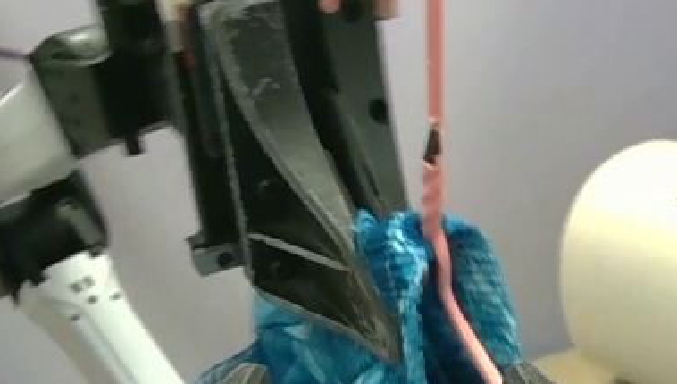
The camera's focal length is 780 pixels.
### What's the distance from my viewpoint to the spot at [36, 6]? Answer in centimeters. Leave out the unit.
73.8

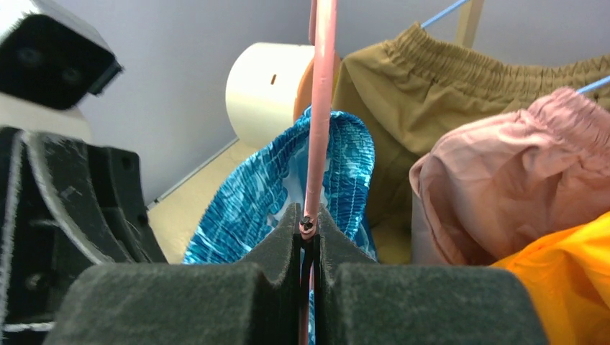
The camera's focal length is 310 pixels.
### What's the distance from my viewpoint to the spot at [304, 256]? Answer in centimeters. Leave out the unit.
9.8

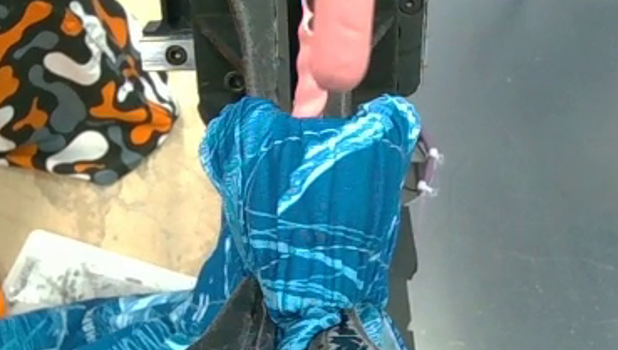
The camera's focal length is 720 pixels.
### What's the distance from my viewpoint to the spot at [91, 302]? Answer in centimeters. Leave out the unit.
49.0

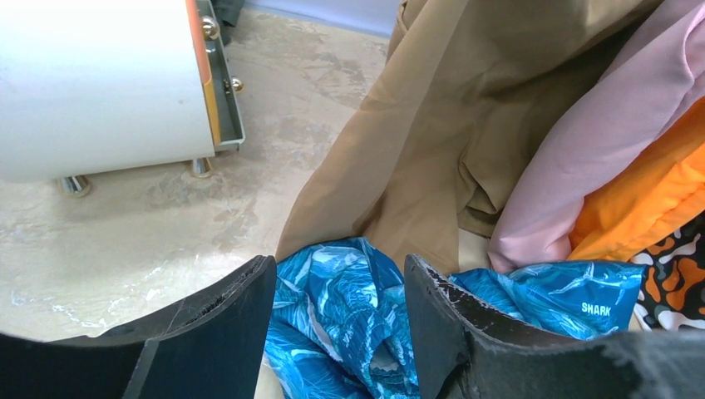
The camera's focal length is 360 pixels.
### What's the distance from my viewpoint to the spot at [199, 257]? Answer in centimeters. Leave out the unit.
37.6

